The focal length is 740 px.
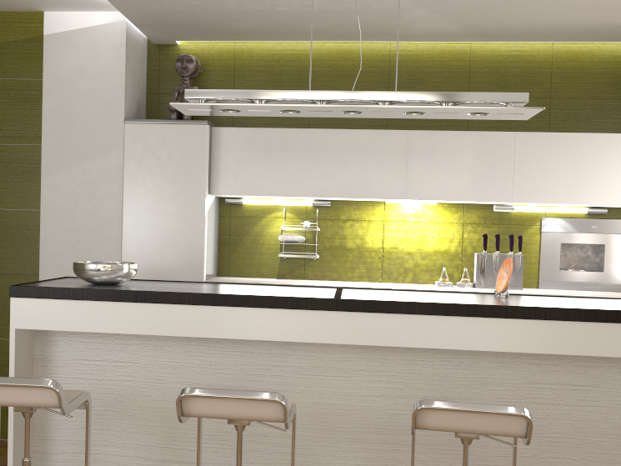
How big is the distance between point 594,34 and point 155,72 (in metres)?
2.83

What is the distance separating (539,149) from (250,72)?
1941mm

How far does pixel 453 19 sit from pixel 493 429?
2.63 metres

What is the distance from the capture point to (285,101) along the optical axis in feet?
11.6

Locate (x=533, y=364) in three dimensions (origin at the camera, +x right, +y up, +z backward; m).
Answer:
(1.00, -0.59, -3.34)

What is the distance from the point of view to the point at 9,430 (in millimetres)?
3277

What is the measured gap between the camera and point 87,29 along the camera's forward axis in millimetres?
4622

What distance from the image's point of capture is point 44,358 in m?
3.48

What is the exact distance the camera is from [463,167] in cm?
462

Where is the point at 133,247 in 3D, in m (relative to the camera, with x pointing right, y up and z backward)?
(-1.11, -0.09, -4.61)

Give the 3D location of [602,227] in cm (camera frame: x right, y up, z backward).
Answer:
(188, 3, -488)

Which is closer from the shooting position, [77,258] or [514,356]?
[514,356]

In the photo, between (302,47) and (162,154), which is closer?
(162,154)

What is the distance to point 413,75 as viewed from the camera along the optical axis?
196 inches

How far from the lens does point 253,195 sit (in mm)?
4699

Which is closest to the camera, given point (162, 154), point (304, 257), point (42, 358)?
point (42, 358)

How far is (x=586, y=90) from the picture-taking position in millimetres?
4905

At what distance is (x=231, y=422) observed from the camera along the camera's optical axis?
2.76m

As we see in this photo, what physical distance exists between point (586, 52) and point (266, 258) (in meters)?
2.47

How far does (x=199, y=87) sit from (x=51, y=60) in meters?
0.98

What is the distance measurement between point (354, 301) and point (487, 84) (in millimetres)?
2373

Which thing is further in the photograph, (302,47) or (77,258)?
(302,47)

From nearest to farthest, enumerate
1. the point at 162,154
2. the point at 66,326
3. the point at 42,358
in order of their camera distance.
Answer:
the point at 66,326, the point at 42,358, the point at 162,154
